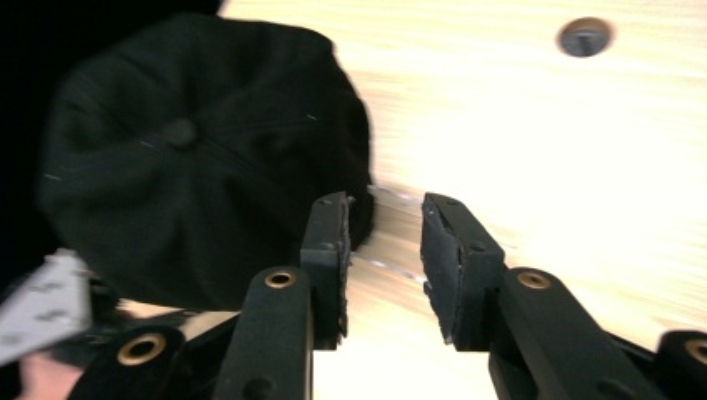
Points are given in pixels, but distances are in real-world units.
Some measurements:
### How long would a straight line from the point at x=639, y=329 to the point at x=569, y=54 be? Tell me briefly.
Straight line: 10.6 inches.

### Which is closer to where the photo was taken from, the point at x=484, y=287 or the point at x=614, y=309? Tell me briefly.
The nearer one is the point at x=484, y=287.

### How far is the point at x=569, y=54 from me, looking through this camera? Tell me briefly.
14.7 inches from the camera.

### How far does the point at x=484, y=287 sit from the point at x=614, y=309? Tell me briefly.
That's roughly 11.8 inches.

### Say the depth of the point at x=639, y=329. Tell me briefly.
Its depth is about 11.4 inches.

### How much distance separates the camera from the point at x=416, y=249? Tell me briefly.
Close to 14.6 inches.

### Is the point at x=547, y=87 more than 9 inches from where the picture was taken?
yep

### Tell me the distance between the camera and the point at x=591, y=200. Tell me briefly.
I'd say 12.9 inches.

